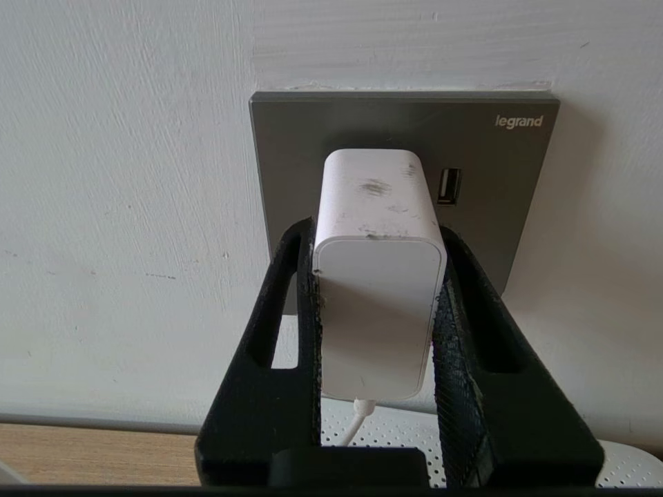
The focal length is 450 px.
Q1. How far does the wall socket at 497,159 lie from the point of view of this shot? Measure in inches.
A1. about 5 inches

Q2. Looking at this photo, what's the depth of the adapter at 376,277? Measure in inches.
A2. about 4 inches

Q3. Need to know the nearer one: pixel 494,184 or pixel 634,422.
A3. pixel 494,184

Q4. Pixel 206,203 — depth? Measure in inches.
A4. about 6 inches

Q5. Quick one: pixel 350,157 or pixel 85,422, which is farther out from the camera?
A5. pixel 85,422

